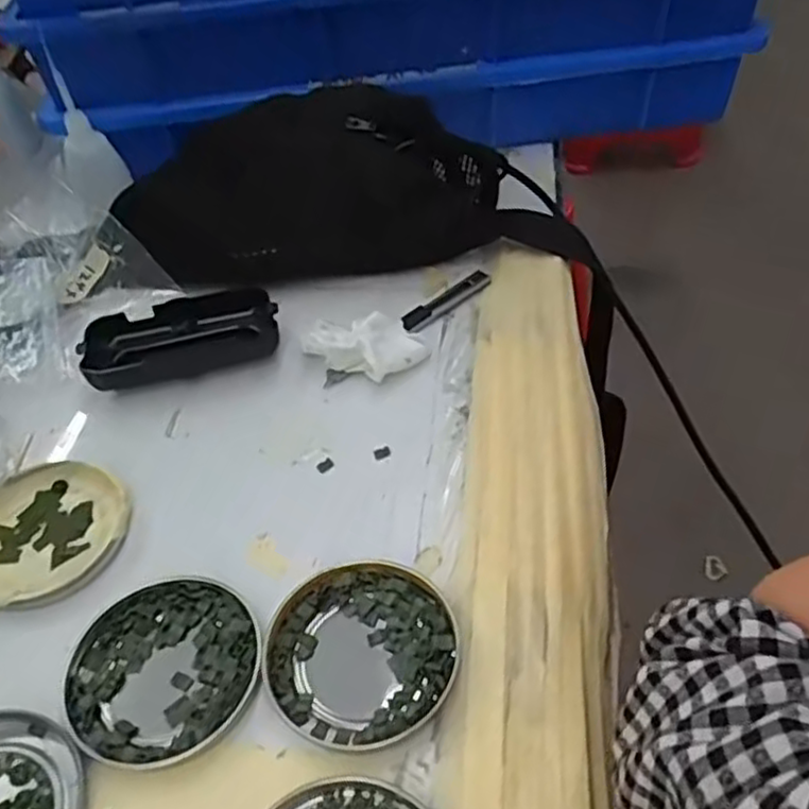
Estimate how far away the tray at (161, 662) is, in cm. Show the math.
Edge pixels: (64, 677), (258, 677)
True span ~ 8.0 cm
Apparent span = 258 - 64 = 194 px
Focal length ~ 740 px
Distance = focal length * true span / apparent span = 740 * 8.0 / 194 = 30.5 cm
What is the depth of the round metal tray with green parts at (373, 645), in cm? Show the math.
Edge pixels: (264, 656), (459, 656)
True span ~ 8.1 cm
Apparent span = 459 - 264 = 195 px
Distance = focal length * true span / apparent span = 740 * 8.1 / 195 = 30.7 cm
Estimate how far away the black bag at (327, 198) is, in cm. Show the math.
Edge pixels: (111, 213), (545, 195)
True span ~ 27.9 cm
Apparent span = sqrt((545 - 111)**2 + (213 - 195)**2) = 434 px
Distance = focal length * true span / apparent span = 740 * 27.9 / 434 = 47.6 cm
